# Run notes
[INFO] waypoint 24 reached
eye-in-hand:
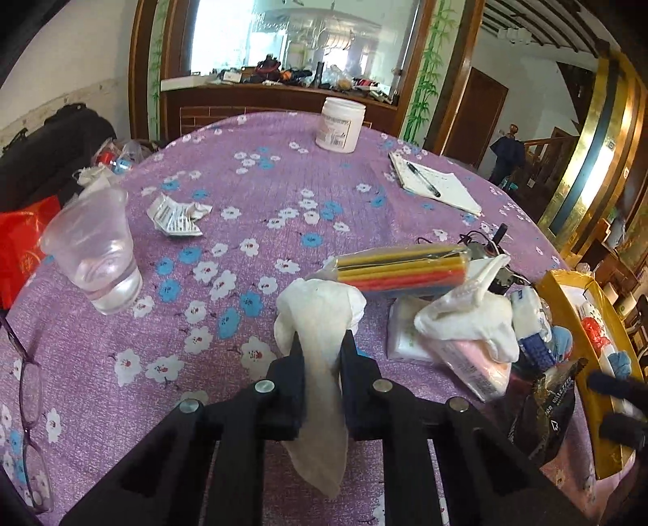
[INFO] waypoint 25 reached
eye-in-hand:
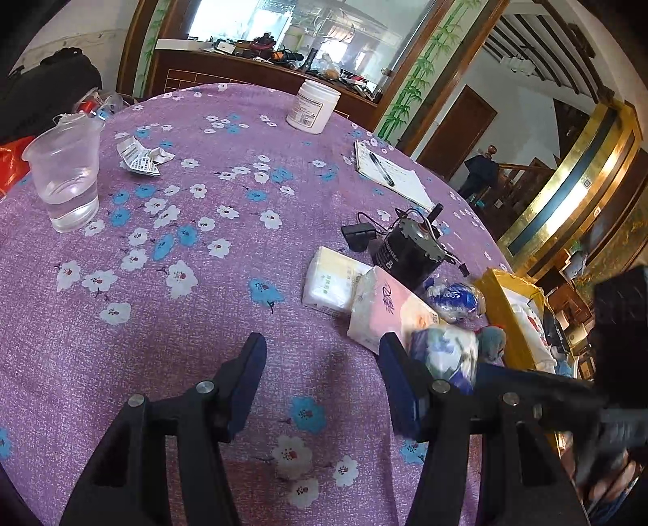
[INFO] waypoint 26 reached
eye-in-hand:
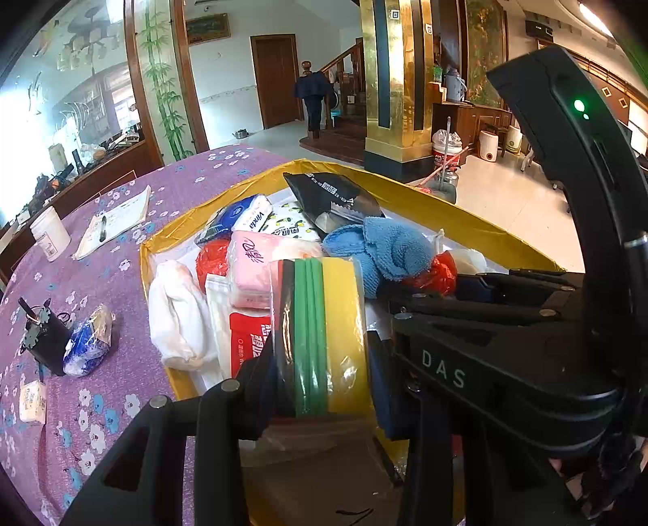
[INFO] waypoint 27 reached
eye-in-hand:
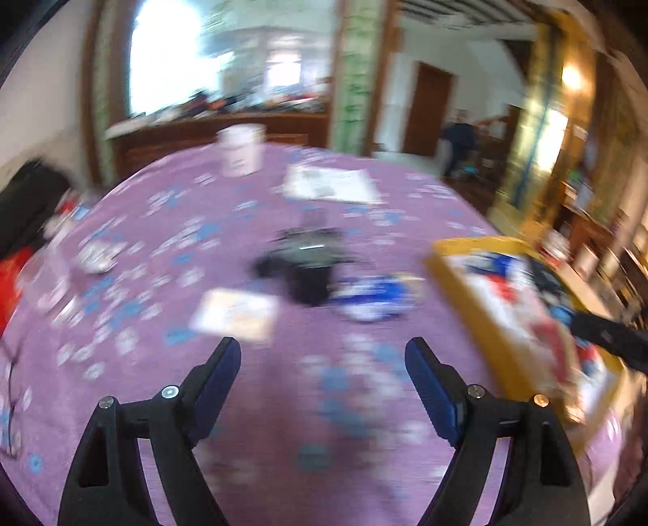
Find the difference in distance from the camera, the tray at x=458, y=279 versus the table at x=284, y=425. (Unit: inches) roughly 4.0 inches
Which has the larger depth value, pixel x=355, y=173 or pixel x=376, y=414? pixel x=355, y=173
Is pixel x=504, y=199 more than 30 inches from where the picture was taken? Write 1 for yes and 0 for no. 1
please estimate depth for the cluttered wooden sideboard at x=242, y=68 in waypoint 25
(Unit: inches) roughly 31.8 inches
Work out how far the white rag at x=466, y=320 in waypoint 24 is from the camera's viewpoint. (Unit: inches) roughly 5.0 inches
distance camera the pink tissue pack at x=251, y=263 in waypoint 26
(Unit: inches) roughly 5.9 inches
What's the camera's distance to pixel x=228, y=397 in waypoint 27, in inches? roughly 6.5 inches
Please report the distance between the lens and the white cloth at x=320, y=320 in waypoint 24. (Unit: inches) roughly 4.3 inches
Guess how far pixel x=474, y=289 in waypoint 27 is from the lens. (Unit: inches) roughly 9.3 inches
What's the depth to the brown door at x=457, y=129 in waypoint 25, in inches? roughly 151.4 inches
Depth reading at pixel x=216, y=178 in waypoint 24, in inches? roughly 11.9 inches
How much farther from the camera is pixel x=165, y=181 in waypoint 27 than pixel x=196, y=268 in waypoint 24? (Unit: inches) 10.6 inches
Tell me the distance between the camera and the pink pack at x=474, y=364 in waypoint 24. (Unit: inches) roughly 5.1 inches
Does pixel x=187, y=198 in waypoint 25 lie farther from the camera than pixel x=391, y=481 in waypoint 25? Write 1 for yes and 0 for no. 1
